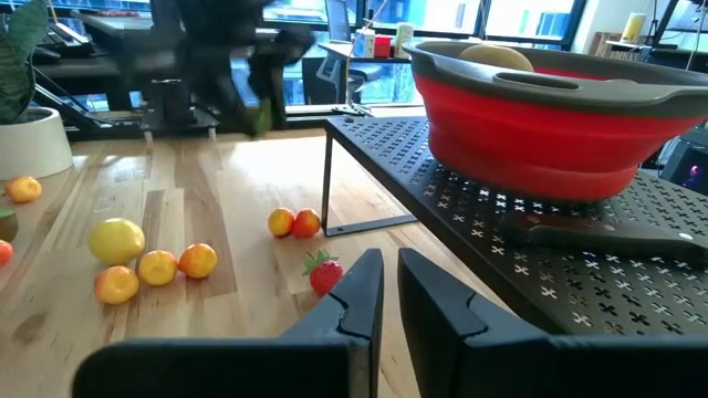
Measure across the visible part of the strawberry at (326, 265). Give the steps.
Real size ≈ 3.0 cm
Edges: (309, 278), (336, 259)
Apparent size = √((336 − 309)² + (278 − 259)²) = 33 px
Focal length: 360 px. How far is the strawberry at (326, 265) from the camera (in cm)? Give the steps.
Depth = focal length × real size / apparent size = 360 × 3.0 / 33 = 32.7 cm
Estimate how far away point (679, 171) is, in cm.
231.2
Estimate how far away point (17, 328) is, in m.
0.273
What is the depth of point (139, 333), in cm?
27.7
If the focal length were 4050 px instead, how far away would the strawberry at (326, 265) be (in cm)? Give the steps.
Depth = focal length × real size / apparent size = 4050 × 3.0 / 33 = 368.2 cm
